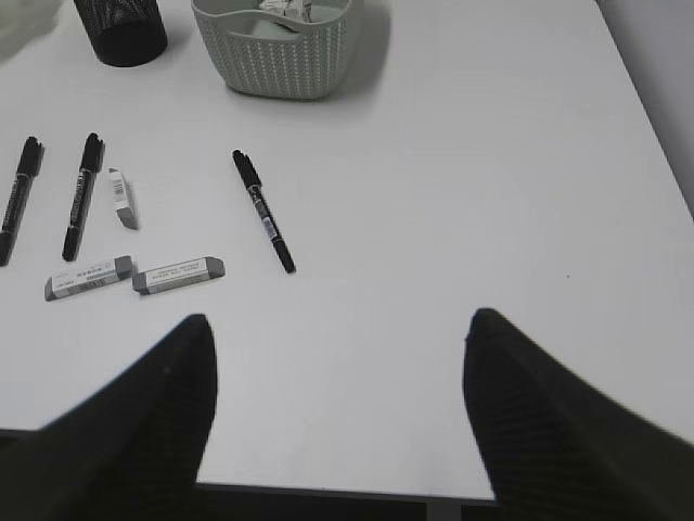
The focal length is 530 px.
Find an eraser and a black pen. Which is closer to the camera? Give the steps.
Eraser: pixel (177, 276), depth ≈ 39.3 cm
Black pen: pixel (249, 176), depth ≈ 45.6 cm
Depths: 39.3 < 45.6
Closer to the camera: eraser
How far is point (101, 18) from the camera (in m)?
0.533
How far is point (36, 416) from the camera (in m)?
0.342
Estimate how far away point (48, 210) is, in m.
0.446
